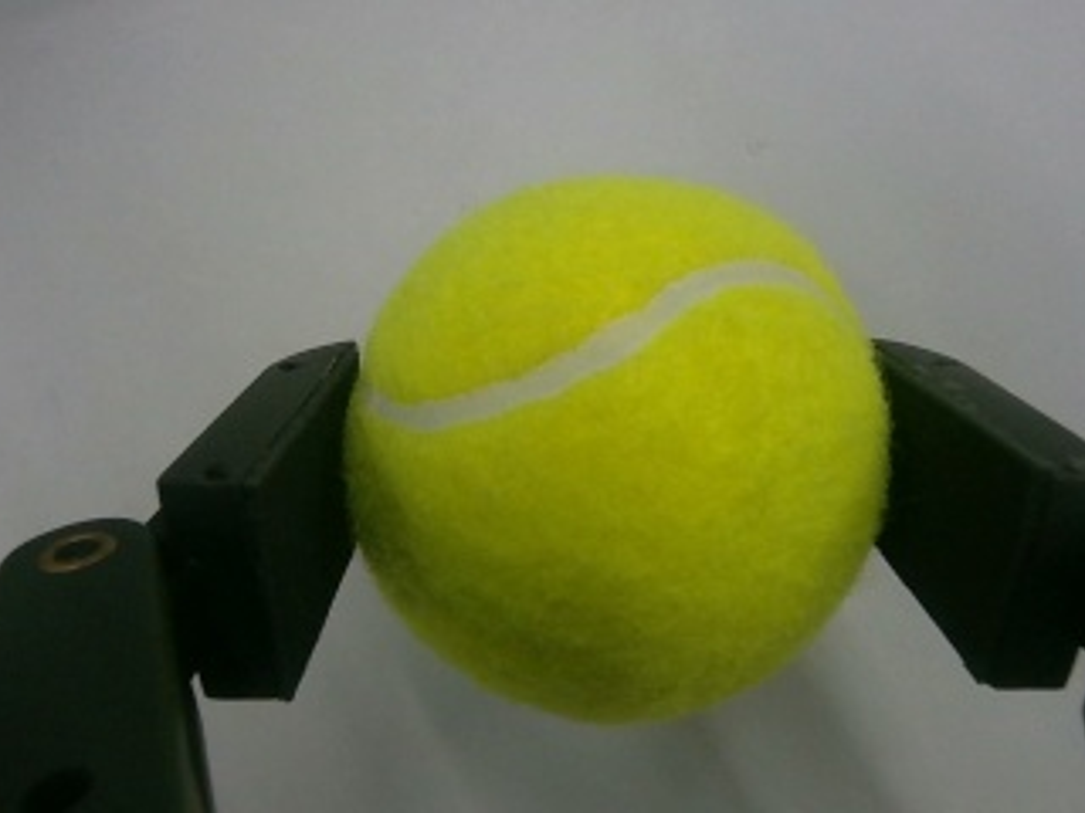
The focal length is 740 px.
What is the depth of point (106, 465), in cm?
15.2
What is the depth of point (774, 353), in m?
0.07
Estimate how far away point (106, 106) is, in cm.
17.9
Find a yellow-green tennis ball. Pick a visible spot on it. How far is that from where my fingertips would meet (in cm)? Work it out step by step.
Where the fingertips would meet: pixel (613, 449), depth ≈ 11.2 cm
Yellow-green tennis ball: pixel (618, 425), depth ≈ 7.0 cm
Forward = object depth - fingertip depth = 7.0 - 11.2 = -4.2 cm
Right of the fingertips ≈ -0.3 cm
Down from the fingertips ≈ -0.5 cm
Distance = sqrt(forward^2 + right^2 + down^2) = sqrt((-4.2)^2 + (-0.3)^2 + (-0.5)^2) = 4.2 cm
